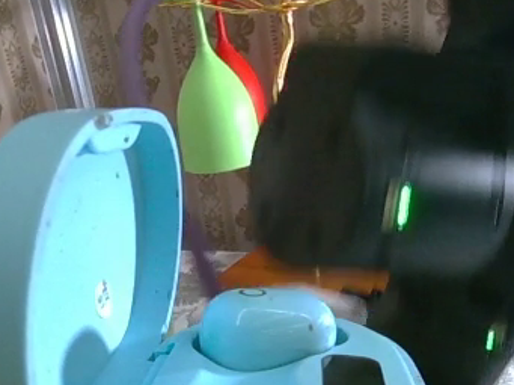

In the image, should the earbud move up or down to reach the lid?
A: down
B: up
B
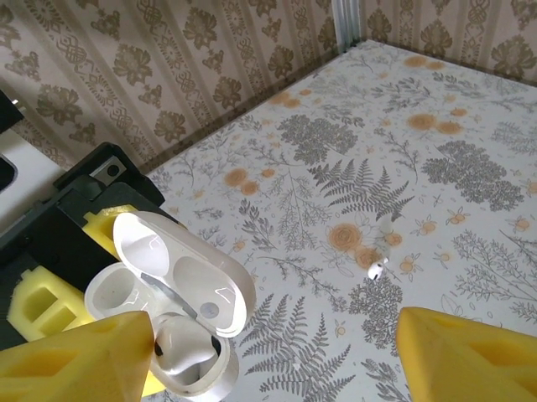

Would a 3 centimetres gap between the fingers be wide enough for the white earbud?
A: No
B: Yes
B
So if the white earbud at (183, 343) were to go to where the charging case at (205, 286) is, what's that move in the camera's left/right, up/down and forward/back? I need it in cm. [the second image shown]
right: 0.7 centimetres; up: 1.7 centimetres; forward: 0.1 centimetres
